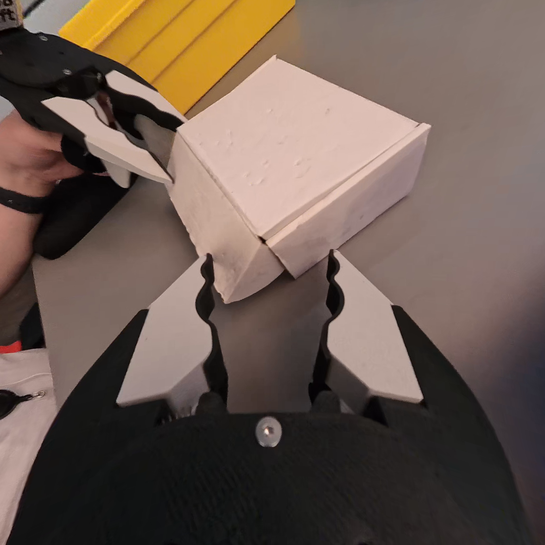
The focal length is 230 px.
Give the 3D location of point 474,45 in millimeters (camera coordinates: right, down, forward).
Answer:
(171, -192, 193)

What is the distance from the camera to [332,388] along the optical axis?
73mm

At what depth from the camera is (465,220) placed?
0.145m

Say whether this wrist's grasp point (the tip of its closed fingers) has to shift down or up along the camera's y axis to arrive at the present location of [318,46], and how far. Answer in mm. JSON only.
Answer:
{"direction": "up", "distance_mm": 256}

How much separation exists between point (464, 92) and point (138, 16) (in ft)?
1.037

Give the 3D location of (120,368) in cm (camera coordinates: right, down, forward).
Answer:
(-4.5, 2.8, 6.7)

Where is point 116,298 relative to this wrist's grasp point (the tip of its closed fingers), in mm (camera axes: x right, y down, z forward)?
(-156, 40, 79)

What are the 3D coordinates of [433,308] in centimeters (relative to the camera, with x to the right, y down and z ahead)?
(9.4, 2.1, 13.4)

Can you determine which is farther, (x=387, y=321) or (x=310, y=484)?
(x=387, y=321)

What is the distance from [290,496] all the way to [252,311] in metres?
0.134

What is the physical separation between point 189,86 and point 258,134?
23.5cm

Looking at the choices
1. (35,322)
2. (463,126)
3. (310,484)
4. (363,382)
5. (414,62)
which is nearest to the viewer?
(310,484)

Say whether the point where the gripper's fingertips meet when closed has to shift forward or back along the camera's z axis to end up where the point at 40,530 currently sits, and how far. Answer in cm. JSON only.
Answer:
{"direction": "back", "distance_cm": 11.2}

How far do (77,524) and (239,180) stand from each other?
0.476ft

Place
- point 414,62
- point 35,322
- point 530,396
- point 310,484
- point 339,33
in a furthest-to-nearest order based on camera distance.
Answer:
point 35,322 > point 339,33 > point 414,62 > point 530,396 > point 310,484

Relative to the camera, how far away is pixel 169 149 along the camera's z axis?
0.247 metres

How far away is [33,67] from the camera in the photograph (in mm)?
177

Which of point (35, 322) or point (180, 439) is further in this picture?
point (35, 322)

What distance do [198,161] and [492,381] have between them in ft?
0.711

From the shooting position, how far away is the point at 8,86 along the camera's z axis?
6.63 inches

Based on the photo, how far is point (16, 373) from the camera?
26.7 cm

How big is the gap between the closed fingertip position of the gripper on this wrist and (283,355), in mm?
69

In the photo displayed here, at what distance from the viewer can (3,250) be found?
283mm

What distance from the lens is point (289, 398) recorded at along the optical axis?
14.2 cm

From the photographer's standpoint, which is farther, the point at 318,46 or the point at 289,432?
the point at 318,46

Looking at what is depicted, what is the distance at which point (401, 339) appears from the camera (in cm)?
7.6

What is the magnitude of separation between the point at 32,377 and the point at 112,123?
301 millimetres
